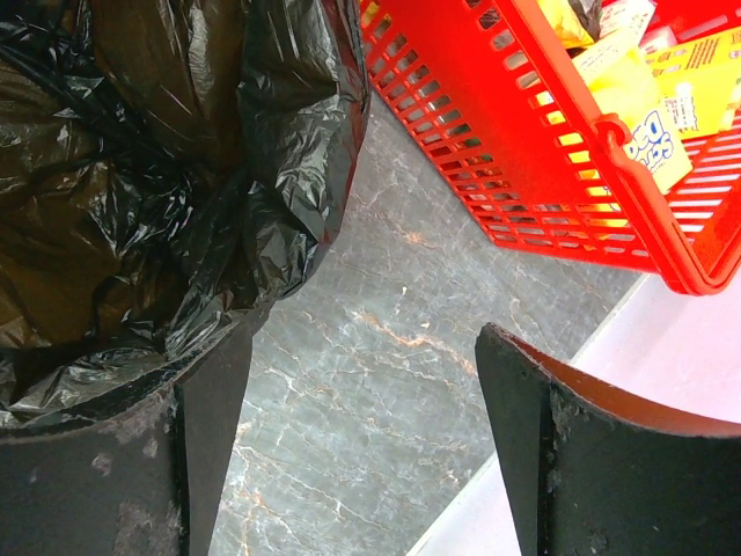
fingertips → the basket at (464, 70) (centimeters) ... 26
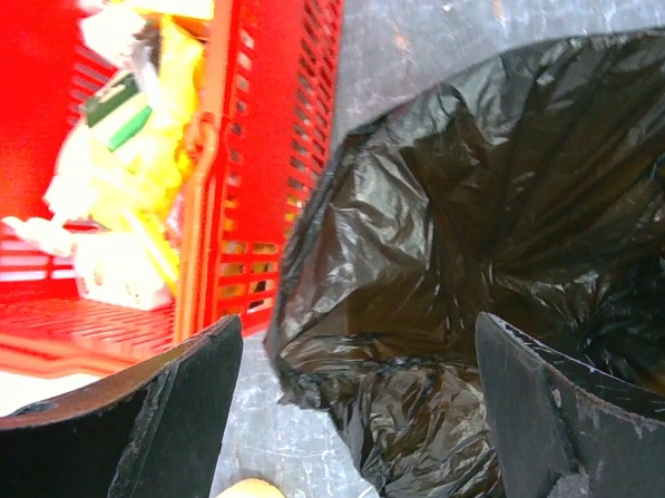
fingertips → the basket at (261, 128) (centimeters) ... 22
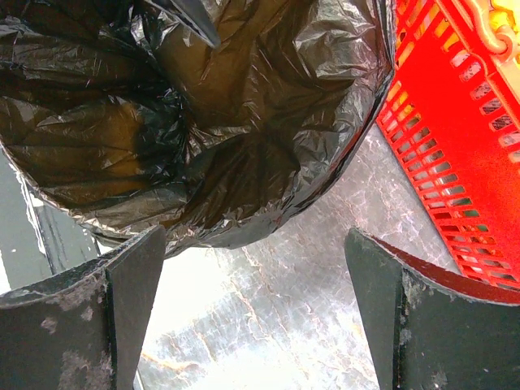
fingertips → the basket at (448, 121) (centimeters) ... 27
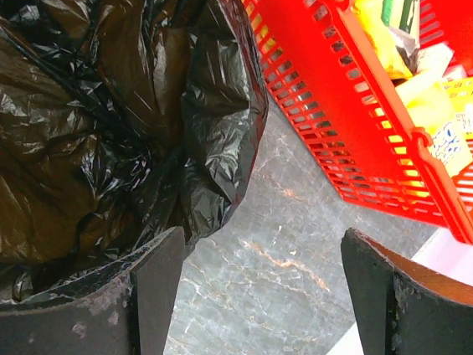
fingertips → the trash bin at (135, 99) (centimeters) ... 20
